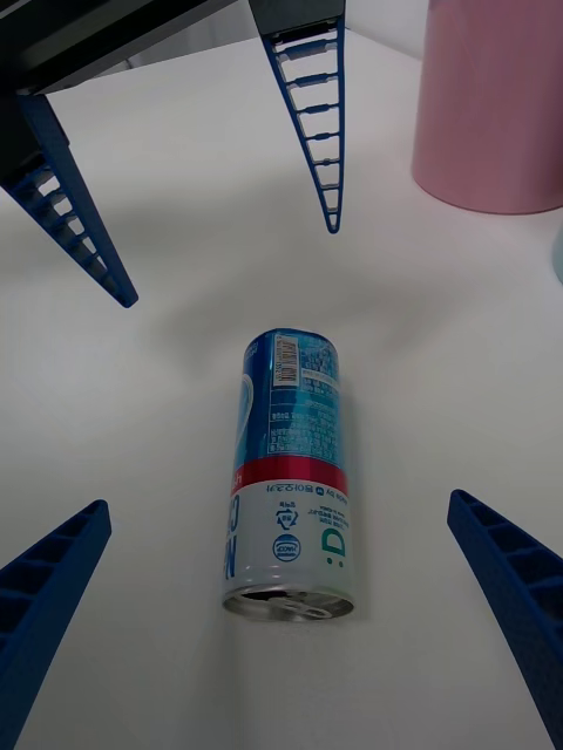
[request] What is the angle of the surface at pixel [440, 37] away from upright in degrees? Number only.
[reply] 2
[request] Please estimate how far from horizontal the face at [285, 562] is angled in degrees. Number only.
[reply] 6
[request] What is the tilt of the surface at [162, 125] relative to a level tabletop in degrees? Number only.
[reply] 0
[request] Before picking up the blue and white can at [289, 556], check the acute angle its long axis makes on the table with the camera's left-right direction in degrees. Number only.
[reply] 88
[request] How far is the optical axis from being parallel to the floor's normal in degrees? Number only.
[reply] 40
